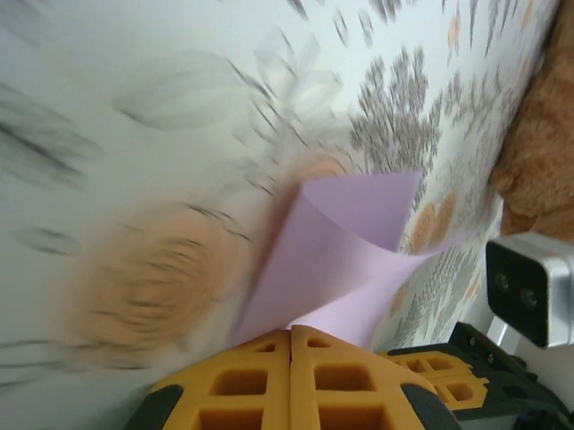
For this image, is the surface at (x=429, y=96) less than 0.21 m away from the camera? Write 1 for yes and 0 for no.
1
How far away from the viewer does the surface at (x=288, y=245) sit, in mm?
82 mm
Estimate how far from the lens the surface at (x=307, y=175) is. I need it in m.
0.081 m
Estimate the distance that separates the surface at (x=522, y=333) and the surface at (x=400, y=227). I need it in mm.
84 mm
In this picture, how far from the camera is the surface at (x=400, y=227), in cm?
14.7 cm
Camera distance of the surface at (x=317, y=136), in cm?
8.0 cm
